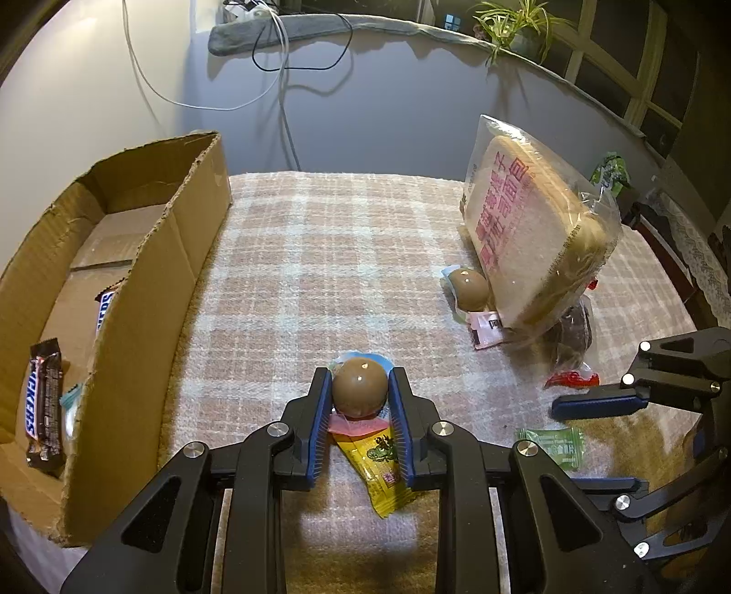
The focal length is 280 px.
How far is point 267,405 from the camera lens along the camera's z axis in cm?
12.0

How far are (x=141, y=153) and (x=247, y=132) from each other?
0.450 metres

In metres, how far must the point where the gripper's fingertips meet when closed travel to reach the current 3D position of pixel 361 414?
0.021

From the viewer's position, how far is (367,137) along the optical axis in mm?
566

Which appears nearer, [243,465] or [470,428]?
[243,465]

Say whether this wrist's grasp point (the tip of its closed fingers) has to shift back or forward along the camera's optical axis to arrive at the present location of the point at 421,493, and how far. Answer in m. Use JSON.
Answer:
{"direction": "back", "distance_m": 0.031}

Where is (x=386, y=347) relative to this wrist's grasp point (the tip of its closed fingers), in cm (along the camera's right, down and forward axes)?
(1.4, -1.2, 1.5)

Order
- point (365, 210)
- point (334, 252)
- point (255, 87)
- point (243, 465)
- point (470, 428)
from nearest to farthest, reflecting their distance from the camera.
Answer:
point (243, 465) → point (470, 428) → point (334, 252) → point (365, 210) → point (255, 87)

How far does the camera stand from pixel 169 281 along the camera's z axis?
0.115 metres

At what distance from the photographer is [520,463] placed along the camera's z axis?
0.059m

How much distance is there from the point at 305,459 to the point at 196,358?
93 mm

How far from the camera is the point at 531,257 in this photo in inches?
4.65

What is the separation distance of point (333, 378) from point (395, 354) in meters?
0.038

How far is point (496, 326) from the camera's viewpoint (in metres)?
0.153

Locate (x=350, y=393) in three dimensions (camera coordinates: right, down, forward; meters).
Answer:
(-0.004, 0.037, 0.113)

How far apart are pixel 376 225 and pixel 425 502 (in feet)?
0.590

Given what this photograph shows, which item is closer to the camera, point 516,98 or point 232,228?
point 232,228

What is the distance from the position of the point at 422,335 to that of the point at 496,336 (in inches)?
1.80

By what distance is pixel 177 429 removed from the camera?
0.105 metres

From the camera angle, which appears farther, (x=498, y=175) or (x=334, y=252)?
(x=334, y=252)

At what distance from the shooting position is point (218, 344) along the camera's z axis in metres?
0.135

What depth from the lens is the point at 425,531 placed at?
0.292ft

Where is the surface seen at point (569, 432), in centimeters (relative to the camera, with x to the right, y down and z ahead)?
(12.2, 7.6, 11.8)

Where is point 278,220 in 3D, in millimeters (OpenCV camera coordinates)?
(-61, -62, 196)

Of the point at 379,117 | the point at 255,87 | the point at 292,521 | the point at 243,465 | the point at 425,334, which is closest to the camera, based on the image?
the point at 243,465

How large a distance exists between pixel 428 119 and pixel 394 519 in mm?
692

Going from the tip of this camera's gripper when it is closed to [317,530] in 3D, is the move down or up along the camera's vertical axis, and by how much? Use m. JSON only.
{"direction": "down", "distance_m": 0.058}
